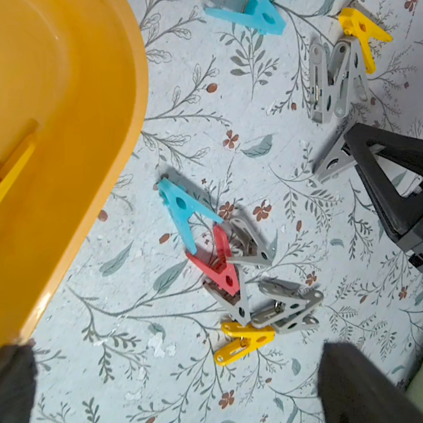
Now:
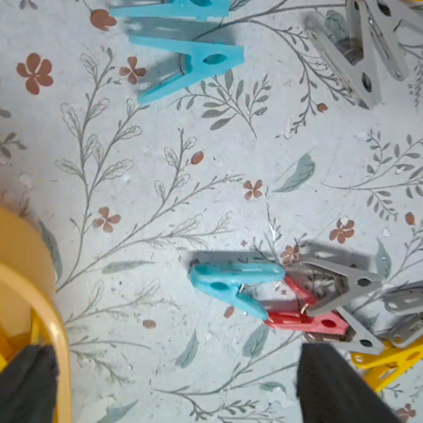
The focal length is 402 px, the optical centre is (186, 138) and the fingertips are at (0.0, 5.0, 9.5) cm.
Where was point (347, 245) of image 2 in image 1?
[259, 224]
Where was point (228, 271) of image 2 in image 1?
[188, 196]
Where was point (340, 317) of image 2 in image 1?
[237, 279]
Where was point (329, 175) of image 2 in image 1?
[275, 161]
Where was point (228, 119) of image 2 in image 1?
[243, 73]
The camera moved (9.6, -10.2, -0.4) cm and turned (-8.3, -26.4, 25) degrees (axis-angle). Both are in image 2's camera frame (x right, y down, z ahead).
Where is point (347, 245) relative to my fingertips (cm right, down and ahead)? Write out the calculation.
In image 1: (259, 224)
Lens distortion: small
Without the rotation = (259, 224) rotated by (8.3, 26.4, -25) degrees = (502, 85)
Parallax in y = 85 - 245 = -160 px
Pixels from centre = 85 - 138 = -53 px
Depth = (focal length * move down - pixels from centre * move ahead) / parallax = (402 * (-10.2) - (-53) * (-0.4)) / (-160) = (-4100.4 - 21.2) / (-160) = -4121.6 / (-160) = 25.8 cm
Right of the camera: about 10.4 cm
Down from the camera: about 6.4 cm
Offset = (right, down, depth) - fingertips = (10.4, 6.4, 25.8) - (0.0, 5.0, 9.5) = (10.4, 1.4, 16.3) cm
Between the fingers? no
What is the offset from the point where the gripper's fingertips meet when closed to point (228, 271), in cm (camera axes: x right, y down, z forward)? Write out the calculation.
In image 1: (188, 196)
Lens distortion: small
Without the rotation = (188, 196) rotated by (8.3, 26.4, -25) degrees = (396, 91)
Parallax in y = 91 - 271 = -180 px
Pixels from centre = 91 - 138 = -47 px
Depth = (focal length * move down - pixels from centre * move ahead) / parallax = (402 * (-10.2) - (-47) * (-0.4)) / (-180) = (-4100.4 - 18.8) / (-180) = -4119.2 / (-180) = 22.9 cm
Right of the camera: about 2.4 cm
Down from the camera: about 7.1 cm
Offset = (right, down, depth) - fingertips = (2.4, 7.1, 22.9) - (0.0, 5.0, 9.5) = (2.4, 2.1, 13.4) cm
Between the fingers? no
